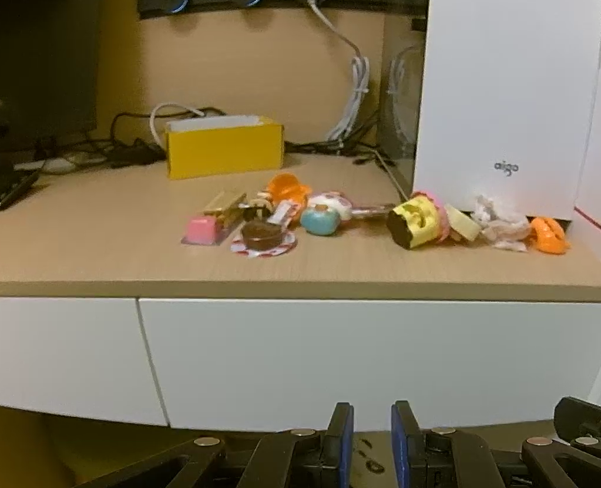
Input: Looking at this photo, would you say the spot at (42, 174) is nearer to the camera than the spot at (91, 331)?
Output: no
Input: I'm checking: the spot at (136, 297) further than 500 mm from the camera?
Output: no
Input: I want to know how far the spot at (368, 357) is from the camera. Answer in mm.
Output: 386 mm
